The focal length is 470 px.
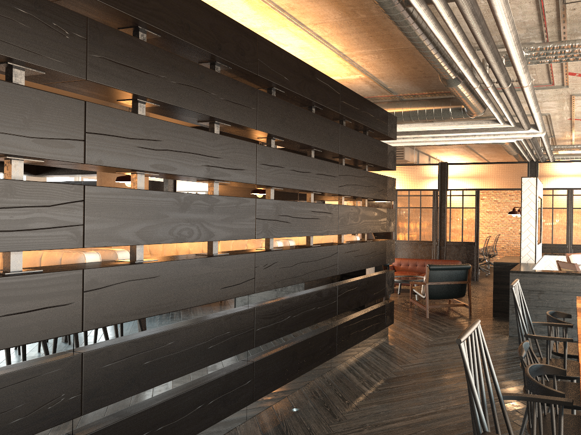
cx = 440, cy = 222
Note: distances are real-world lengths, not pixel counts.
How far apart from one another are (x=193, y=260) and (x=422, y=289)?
469 centimetres

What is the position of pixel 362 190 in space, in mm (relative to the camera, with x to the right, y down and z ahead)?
(-824, -337, 5020)

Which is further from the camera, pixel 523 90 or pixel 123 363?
pixel 523 90

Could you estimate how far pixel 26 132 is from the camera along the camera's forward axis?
1.93 m

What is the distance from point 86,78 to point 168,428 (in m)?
1.88

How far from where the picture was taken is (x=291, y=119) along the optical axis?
12.3ft

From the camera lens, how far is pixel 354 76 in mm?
5439

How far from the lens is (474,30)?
3120 millimetres

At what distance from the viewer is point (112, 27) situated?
228 cm

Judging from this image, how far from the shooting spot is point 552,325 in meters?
3.37

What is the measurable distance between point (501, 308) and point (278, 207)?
4.39 meters

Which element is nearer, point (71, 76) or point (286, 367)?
point (71, 76)

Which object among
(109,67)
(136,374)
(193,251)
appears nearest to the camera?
(109,67)

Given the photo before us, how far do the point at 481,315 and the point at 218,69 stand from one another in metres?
5.18

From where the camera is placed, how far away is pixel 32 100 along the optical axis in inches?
76.7

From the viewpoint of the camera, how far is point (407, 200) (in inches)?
467

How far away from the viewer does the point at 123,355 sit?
2.36 metres

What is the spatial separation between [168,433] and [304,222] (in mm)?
1797

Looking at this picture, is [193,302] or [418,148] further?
[418,148]

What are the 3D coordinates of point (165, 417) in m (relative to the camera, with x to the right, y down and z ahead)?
(-1.52, 1.08, 2.61)

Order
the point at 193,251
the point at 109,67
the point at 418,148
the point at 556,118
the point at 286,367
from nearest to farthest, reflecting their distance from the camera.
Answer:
the point at 109,67
the point at 286,367
the point at 193,251
the point at 556,118
the point at 418,148

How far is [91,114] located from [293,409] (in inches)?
95.0

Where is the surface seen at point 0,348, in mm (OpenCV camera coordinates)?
(-1726, 495, 1853)
